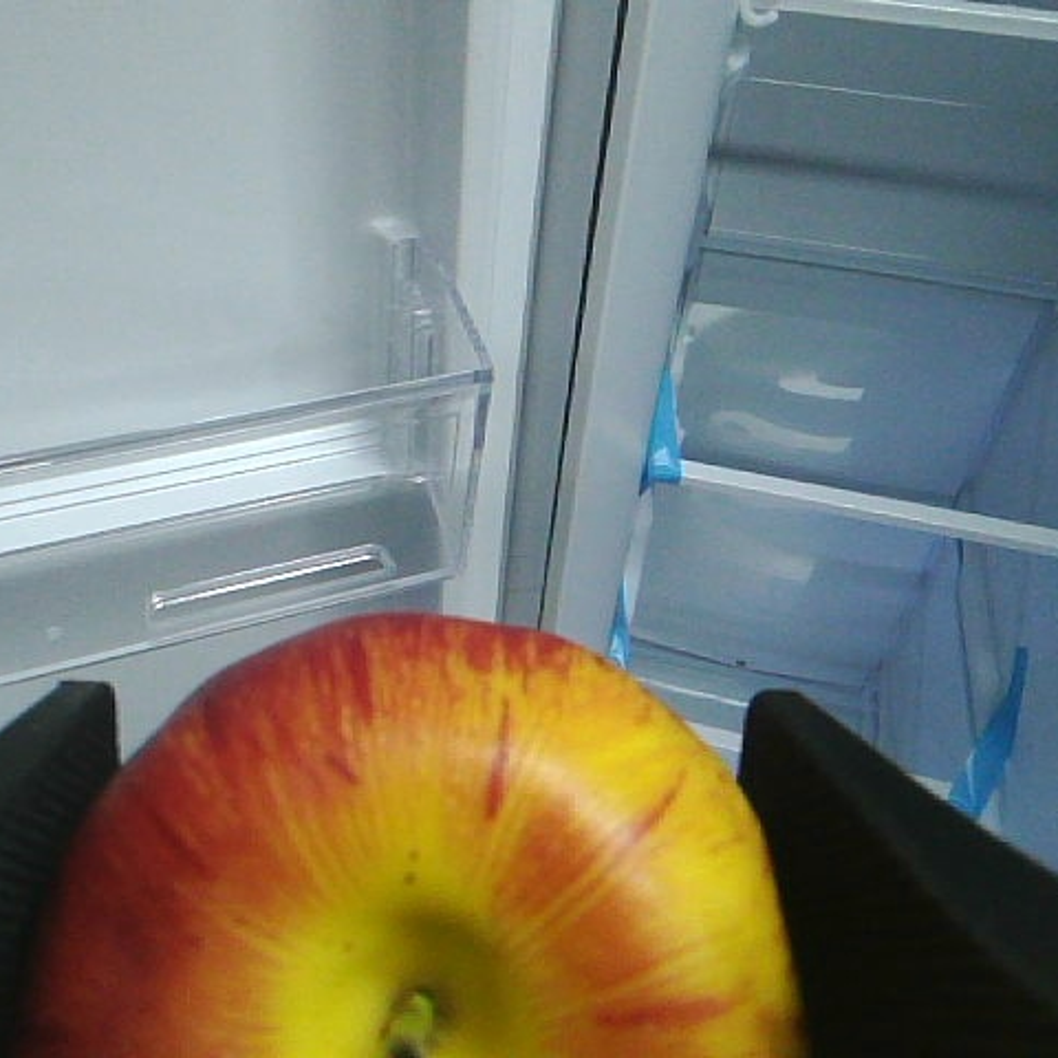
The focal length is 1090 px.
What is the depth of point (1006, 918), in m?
0.08
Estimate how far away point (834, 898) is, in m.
0.10
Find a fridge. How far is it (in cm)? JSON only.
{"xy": [318, 353], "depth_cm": 38.5}
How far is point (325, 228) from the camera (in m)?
0.36
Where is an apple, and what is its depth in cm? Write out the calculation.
Location: (417, 836)
Edge pixels: (78, 836), (761, 836)
Span in pixels = 761 - 78 = 683 px
Real span ≈ 6.2 cm
Distance from the camera = focal length · real span / span in pixels = 1090 · 6.2 / 683 = 9.9 cm
